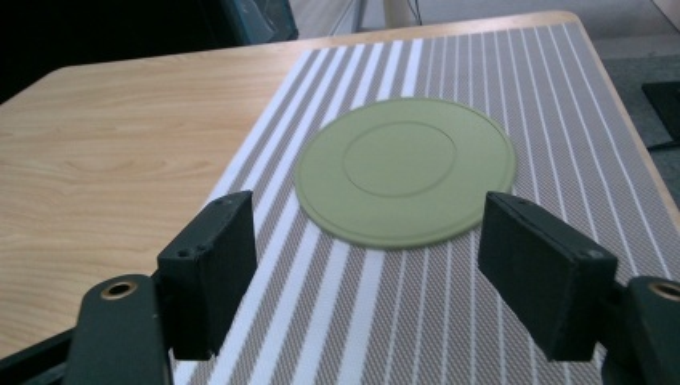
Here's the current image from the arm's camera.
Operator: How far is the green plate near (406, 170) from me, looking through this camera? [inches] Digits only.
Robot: 9.9
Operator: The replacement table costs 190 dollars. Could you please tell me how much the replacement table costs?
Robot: 190 dollars
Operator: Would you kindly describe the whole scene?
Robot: A light wood-toned table is partly covered by a grey and white striped mat with a flat, round green object resting on it. Two black gripper fingers reach in from the left and right in the foreground. Behind the table there are some dark areas and a greyish background.
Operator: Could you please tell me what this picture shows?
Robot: A round green disc lies on a striped mat on a wooden table, with two black gripper fingers in front of it.
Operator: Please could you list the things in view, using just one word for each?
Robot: Disc, mat, table, gripper
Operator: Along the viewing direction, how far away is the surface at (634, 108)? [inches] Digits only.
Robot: 47.6
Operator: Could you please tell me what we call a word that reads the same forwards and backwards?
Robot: A palindrome
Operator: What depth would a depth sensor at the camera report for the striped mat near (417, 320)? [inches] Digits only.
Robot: 7.1
